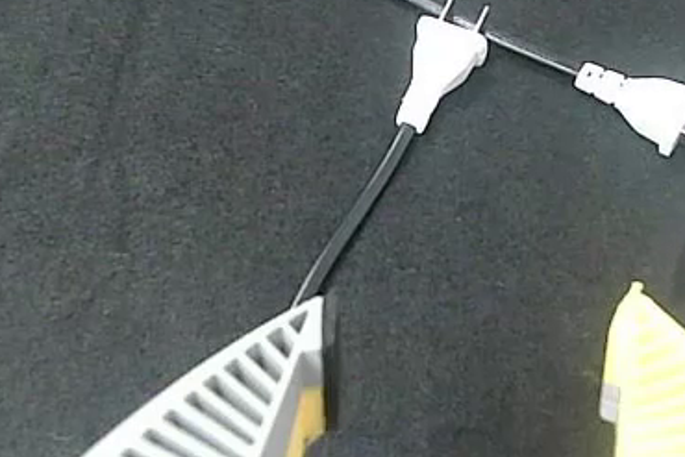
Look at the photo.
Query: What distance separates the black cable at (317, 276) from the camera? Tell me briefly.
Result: The distance between the lens and the black cable at (317, 276) is 238 mm.
